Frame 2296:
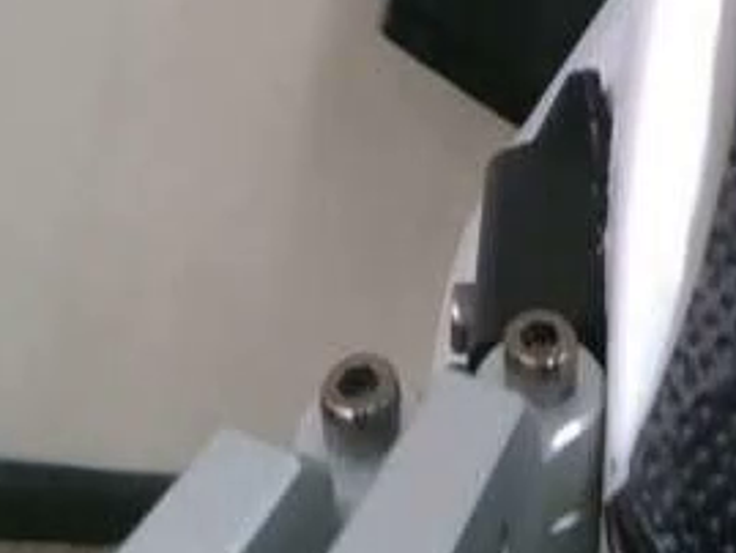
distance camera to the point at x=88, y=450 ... 56.8 centimetres.
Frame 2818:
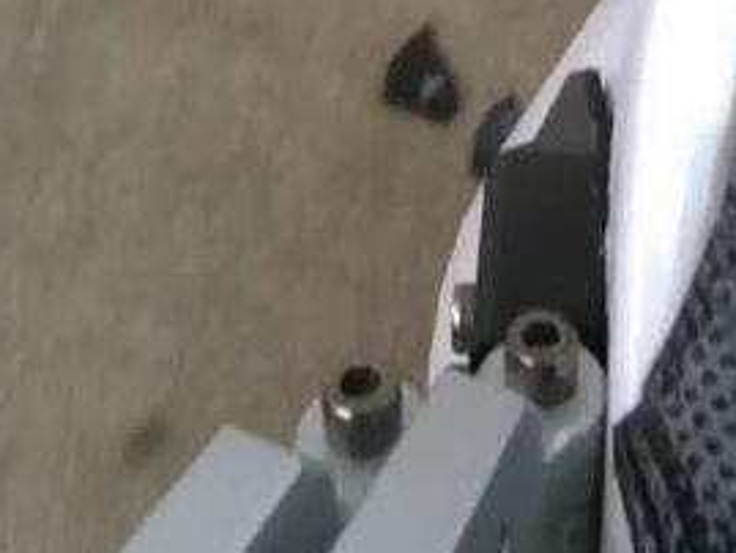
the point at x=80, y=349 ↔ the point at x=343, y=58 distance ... 17.6 centimetres.
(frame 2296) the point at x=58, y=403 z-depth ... 54.4 centimetres.
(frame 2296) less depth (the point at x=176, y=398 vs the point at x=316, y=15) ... The point at x=316, y=15.
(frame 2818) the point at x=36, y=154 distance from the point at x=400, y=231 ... 17.4 centimetres.
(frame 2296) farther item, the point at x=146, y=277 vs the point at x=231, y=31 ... The point at x=146, y=277.
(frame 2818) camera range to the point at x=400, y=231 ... 47.5 centimetres.
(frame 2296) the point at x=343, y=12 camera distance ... 42.5 centimetres.
